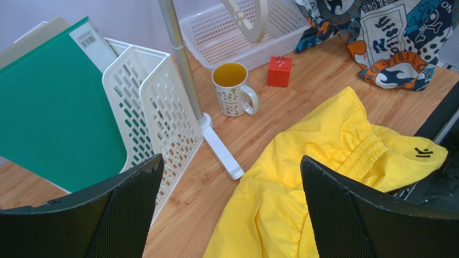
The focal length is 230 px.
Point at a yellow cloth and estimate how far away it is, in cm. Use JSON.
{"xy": [263, 228], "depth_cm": 40.5}
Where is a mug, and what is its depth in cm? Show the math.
Location: (236, 94)
Opposite edges: (227, 62), (242, 114)
Size in pixels = √((242 − 227)² + (114 − 62)²) = 54 px
True size ≈ 13.5 cm
Distance = focal length × true size ÷ size in pixels = 230 × 13.5 ÷ 54 = 57.5 cm
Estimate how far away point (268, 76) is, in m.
0.66
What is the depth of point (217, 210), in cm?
50.5
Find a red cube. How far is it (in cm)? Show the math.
Location: (279, 68)
Opposite edges: (278, 86), (281, 56)
Size in pixels = √((281 − 278)² + (86 − 56)²) = 30 px
True size ≈ 8.2 cm
Distance = focal length × true size ÷ size in pixels = 230 × 8.2 ÷ 30 = 62.9 cm
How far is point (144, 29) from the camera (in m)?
0.68
